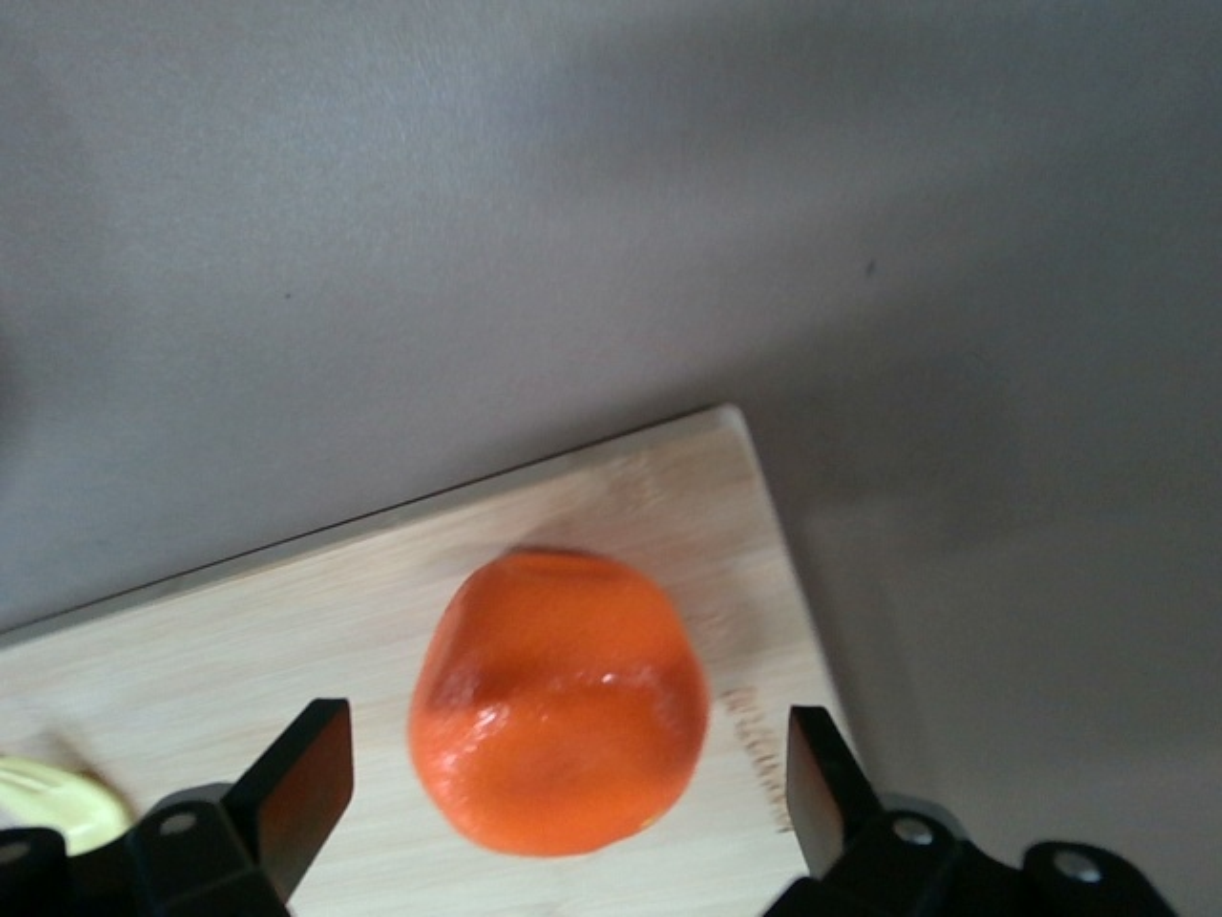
[request] Judging by the image, how wide do you think the orange @ (560, 702) is (millimeters)? Leave out the unit.
[reply] 71
[request] Which has more distance from the camera: the wooden cutting board @ (287, 640) or the orange @ (560, 702)?
[reply] wooden cutting board
